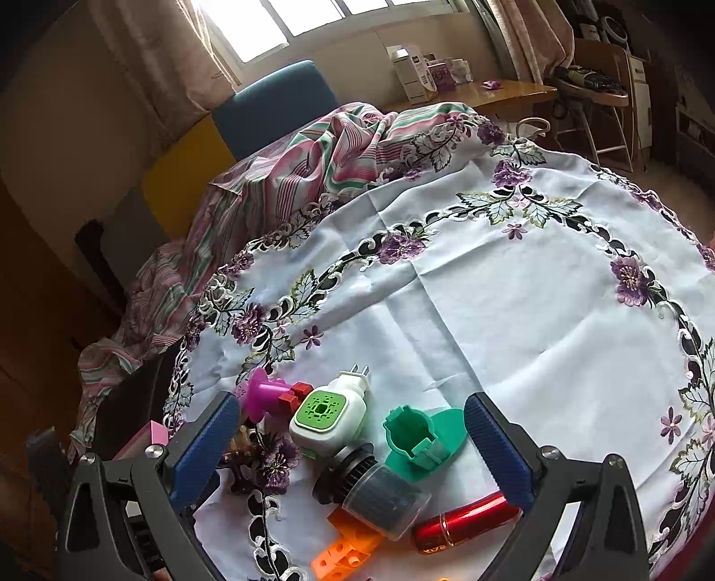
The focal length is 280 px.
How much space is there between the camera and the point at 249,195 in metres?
0.51

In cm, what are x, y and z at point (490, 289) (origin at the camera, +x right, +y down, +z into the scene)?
(13.5, -2.2, 24.2)

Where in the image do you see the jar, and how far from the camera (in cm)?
(375,487), 14.4 cm

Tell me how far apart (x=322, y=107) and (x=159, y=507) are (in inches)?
37.00

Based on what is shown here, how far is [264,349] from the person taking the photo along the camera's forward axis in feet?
1.08

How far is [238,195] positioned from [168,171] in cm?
46.5

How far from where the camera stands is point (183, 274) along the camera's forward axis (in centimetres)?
65.4

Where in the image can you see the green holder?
(422, 436)

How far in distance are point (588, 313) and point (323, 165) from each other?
1.577 feet

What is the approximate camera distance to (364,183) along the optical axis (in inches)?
16.27

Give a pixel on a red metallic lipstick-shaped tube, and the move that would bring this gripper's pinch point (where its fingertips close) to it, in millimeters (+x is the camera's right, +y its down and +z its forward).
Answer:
(464, 523), offset (67, 91, -10)

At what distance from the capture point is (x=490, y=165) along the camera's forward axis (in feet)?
1.12

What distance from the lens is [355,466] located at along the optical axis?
155mm

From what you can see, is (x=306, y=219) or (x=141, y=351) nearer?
(x=306, y=219)

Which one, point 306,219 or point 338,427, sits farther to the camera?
point 306,219

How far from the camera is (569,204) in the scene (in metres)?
0.25

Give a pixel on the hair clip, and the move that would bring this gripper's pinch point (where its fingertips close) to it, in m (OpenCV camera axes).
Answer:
[243, 439], offset (-0.116, 0.100, 0.126)

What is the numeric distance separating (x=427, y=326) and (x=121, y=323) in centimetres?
116.8

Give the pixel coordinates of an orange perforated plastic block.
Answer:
(346, 552)

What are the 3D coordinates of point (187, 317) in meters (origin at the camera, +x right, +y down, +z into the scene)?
(-0.402, 0.013, 0.589)

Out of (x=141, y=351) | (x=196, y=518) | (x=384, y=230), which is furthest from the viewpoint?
(x=141, y=351)

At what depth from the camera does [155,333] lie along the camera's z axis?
583 millimetres
